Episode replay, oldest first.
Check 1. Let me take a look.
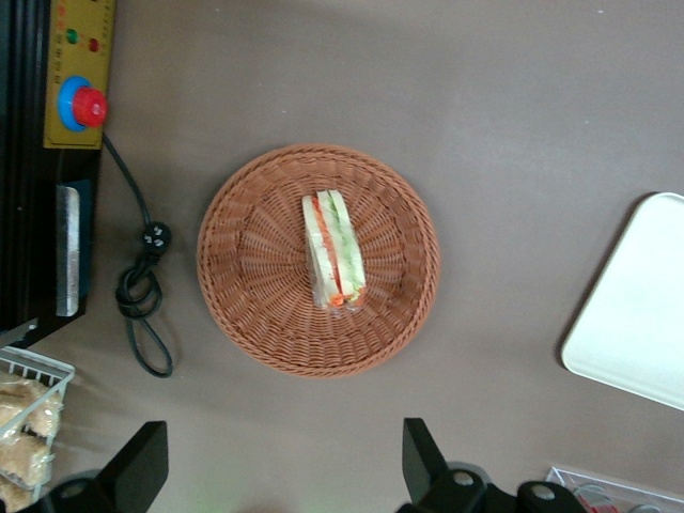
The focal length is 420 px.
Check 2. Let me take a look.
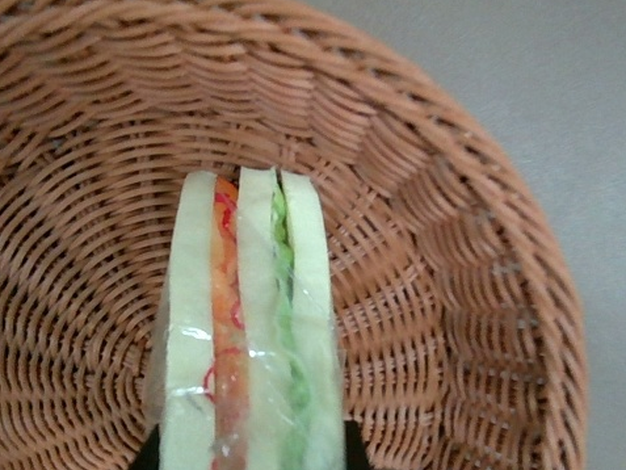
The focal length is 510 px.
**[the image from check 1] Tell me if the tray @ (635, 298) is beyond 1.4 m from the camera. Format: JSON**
{"result": false}

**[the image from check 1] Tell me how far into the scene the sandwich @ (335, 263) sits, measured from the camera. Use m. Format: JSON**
{"result_m": 0.455}

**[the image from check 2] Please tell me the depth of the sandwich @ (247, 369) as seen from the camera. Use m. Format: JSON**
{"result_m": 0.136}

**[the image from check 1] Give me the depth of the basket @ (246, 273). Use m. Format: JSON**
{"result_m": 0.552}

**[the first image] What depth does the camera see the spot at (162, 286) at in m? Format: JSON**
{"result_m": 0.575}

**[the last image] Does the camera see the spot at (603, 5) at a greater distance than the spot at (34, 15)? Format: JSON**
{"result": true}

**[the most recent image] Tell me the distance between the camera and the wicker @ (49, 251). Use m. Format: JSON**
{"result_m": 0.206}

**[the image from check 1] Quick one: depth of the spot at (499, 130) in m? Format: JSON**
{"result_m": 0.514}

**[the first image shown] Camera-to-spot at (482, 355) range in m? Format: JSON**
{"result_m": 0.587}

